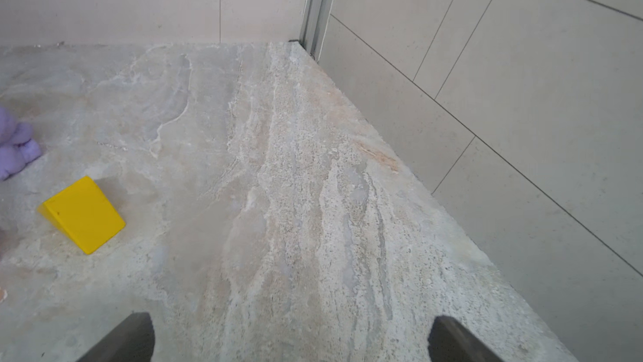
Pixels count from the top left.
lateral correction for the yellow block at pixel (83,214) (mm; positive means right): -147
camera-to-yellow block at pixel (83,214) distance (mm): 199
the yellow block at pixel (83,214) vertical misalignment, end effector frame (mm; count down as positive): 34
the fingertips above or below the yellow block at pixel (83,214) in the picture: below
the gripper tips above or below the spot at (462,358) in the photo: above
